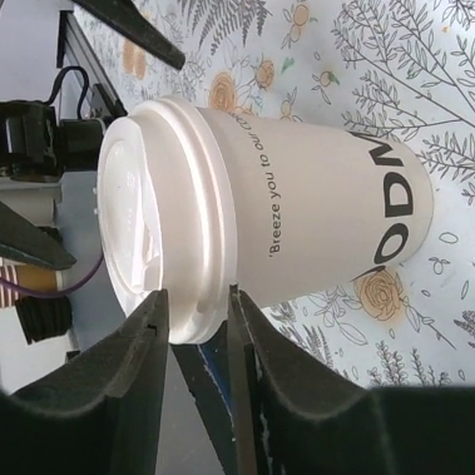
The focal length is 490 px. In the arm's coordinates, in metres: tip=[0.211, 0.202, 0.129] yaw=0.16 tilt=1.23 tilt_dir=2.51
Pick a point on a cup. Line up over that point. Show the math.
Cup: pixel (283, 209)
Where the gripper would land: (214, 298)
Gap right in the picture ≈ -0.004 m
Gap up in the picture ≈ 0.026 m
Picture right, in the arm's axes = (cos(yaw), sin(yaw)) = (cos(0.16), sin(0.16)) = (0.987, 0.159)
Picture up, in the arm's axes = (-sin(yaw), cos(yaw)) = (-0.159, 0.987)
Move = gap right × picture right + gap up × picture up = -0.004 × (0.987, 0.159) + 0.026 × (-0.159, 0.987) = (-0.008, 0.025) m
New position = tip + move = (0.211, 0.202) + (-0.008, 0.025) = (0.203, 0.227) m
Length of the move = √((-0.008)² + 0.025²) = 0.026 m
Lined up already (within 0.02 m)? 0.026 ≥ 0.02, so no
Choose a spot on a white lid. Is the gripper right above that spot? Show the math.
White lid: pixel (167, 212)
Where the gripper would land: (214, 298)
Gap right in the picture ≈ -0.006 m
Gap up in the picture ≈ 0.026 m
Picture right, in the arm's axes = (cos(yaw), sin(yaw)) = (cos(0.16), sin(0.16)) = (0.987, 0.159)
Picture up, in the arm's axes = (-sin(yaw), cos(yaw)) = (-0.159, 0.987)
Move = gap right × picture right + gap up × picture up = -0.006 × (0.987, 0.159) + 0.026 × (-0.159, 0.987) = (-0.010, 0.025) m
New position = tip + move = (0.211, 0.202) + (-0.010, 0.025) = (0.201, 0.227) m
Length of the move = √((-0.010)² + 0.025²) = 0.027 m
Lined up (within 0.02 m)? 0.027 ≥ 0.02, so no
